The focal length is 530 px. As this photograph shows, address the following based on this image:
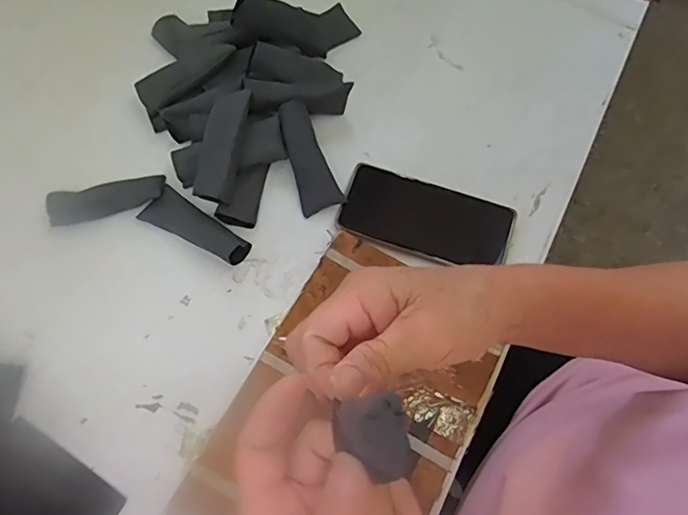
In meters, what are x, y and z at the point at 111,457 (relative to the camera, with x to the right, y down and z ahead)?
(-0.187, 0.161, 0.426)

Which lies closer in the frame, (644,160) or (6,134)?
(6,134)

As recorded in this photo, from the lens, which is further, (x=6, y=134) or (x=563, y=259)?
(x=563, y=259)

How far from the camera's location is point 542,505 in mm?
343

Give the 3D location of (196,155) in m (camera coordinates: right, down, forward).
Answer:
(-0.135, -0.093, 0.485)

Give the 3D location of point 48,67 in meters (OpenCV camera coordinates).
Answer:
(-0.322, -0.208, 0.578)

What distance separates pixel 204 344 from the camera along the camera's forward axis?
1.533 feet

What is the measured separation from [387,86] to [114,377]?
396mm

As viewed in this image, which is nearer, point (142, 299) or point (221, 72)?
point (142, 299)

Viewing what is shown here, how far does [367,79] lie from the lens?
573mm

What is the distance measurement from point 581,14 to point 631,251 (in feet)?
2.967

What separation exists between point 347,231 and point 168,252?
167 mm

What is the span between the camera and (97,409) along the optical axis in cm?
43.9

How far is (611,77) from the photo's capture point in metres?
0.583

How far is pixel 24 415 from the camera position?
0.429 m

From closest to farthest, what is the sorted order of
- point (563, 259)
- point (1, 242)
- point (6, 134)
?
point (1, 242) → point (6, 134) → point (563, 259)

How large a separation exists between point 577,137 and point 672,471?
37.6 centimetres

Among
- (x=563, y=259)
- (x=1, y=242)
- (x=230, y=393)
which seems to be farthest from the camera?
(x=563, y=259)

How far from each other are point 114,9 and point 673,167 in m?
1.414

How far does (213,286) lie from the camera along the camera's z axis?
481mm

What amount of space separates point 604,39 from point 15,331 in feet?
2.229

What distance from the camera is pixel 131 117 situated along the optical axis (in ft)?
1.815

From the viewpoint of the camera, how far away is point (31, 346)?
45.2 centimetres
